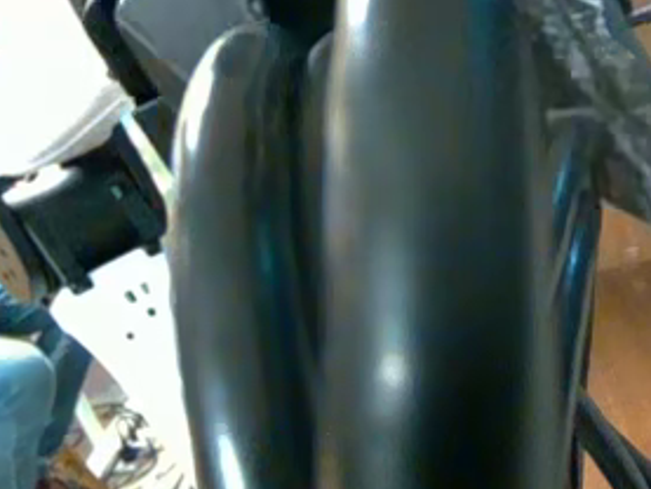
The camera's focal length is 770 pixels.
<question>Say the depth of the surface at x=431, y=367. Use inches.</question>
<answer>That's 2.1 inches.</answer>
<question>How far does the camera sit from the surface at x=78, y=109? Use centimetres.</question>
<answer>The camera is 38.1 centimetres from the surface at x=78, y=109.</answer>
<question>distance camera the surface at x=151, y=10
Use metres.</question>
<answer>Somewhere near 0.131 metres.</answer>
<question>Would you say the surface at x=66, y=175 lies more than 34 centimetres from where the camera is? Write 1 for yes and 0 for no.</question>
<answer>1</answer>
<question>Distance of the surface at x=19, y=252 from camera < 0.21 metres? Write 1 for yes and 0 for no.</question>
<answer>0</answer>
